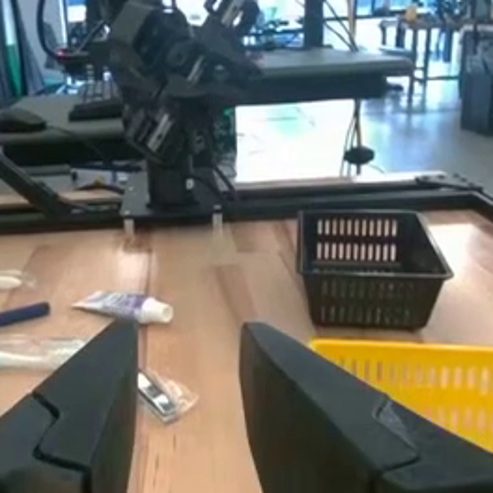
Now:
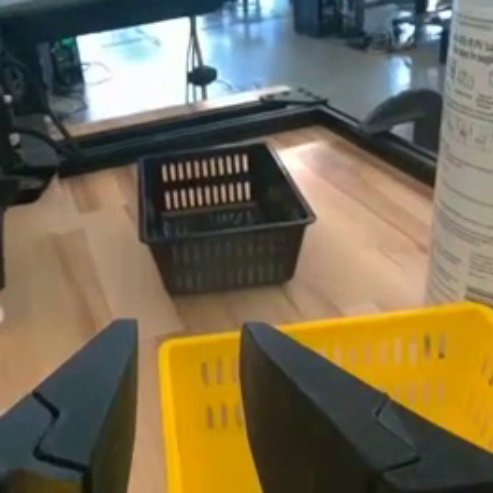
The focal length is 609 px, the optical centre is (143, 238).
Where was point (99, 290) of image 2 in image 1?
[252, 311]
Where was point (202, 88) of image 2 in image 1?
[357, 167]
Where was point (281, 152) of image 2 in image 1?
[429, 225]
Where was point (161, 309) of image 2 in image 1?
[305, 333]
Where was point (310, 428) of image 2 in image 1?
on the gripper
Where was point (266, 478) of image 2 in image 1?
on the gripper
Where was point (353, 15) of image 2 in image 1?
out of view
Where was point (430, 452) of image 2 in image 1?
on the gripper
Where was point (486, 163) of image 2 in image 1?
out of view
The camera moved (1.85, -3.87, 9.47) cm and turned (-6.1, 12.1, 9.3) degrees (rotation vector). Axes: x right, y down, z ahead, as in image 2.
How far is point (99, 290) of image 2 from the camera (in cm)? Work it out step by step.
Match in image 1: (252, 311)
Lens distortion: small
Without the rotation = (252, 311) rotated by (6.1, -12.1, -9.3) degrees = (127, 237)
Disparity in y = 237 - 290 = -53 px
Pixels from centre = 237 - 238 = -1 px
Depth = (focal length * move down - pixels from centre * move ahead) / disparity = (609 * (-3.87) - (-1) * 9.47) / (-53) = (-2356.83 - (-9.47)) / (-53) = -2347.36 / (-53) = 44.3 cm
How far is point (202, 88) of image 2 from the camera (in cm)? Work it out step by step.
Match in image 1: (357, 167)
Lens distortion: small
Without the rotation = (357, 167) rotated by (6.1, -12.1, -9.3) degrees = (205, 82)
Disparity in y = 82 - 88 = -6 px, too small to triangulate
Estimated depth ~ 129.3 cm
